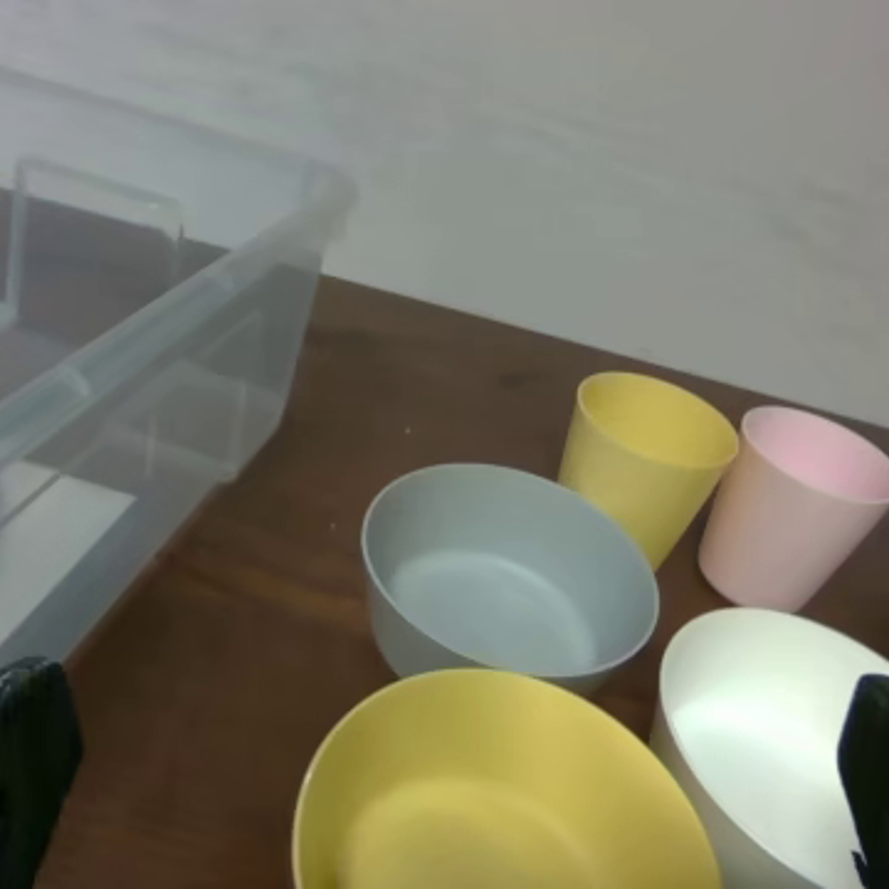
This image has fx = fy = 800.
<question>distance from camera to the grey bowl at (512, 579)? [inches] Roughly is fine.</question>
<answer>Close to 14in.</answer>
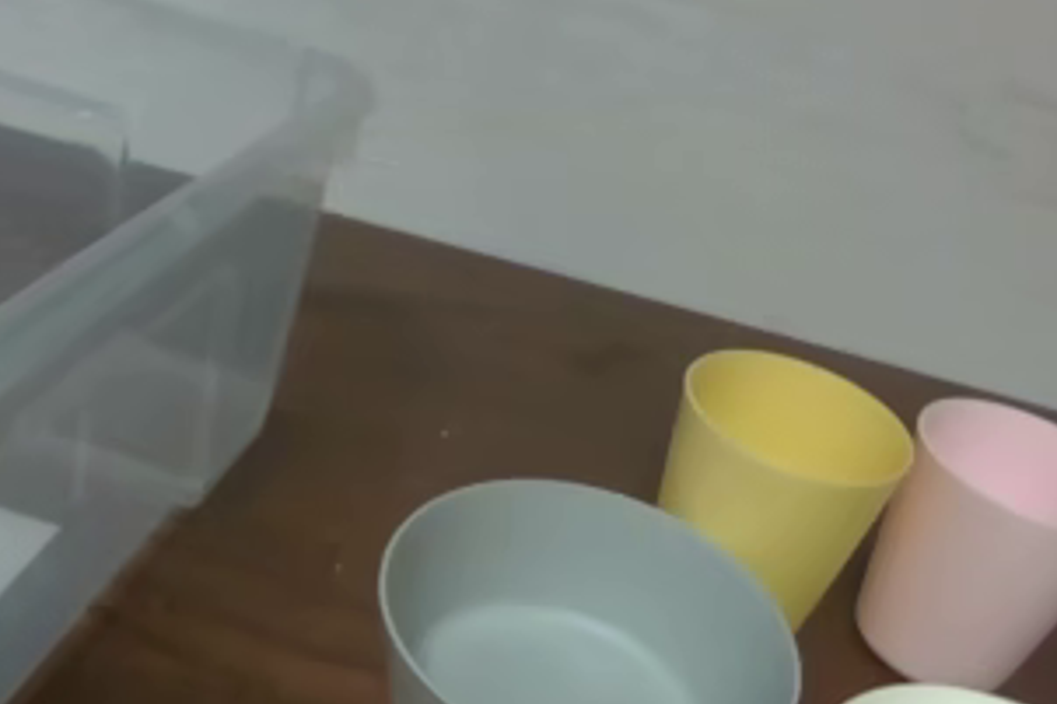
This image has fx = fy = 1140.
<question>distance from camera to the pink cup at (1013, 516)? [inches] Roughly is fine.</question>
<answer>Close to 13in.</answer>
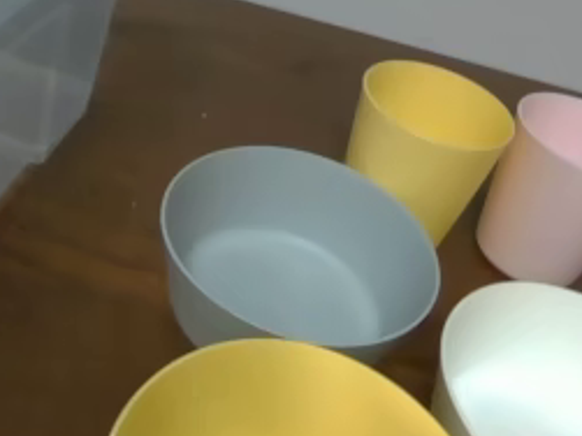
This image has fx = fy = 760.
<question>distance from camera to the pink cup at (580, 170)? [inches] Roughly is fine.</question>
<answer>Close to 13in.</answer>
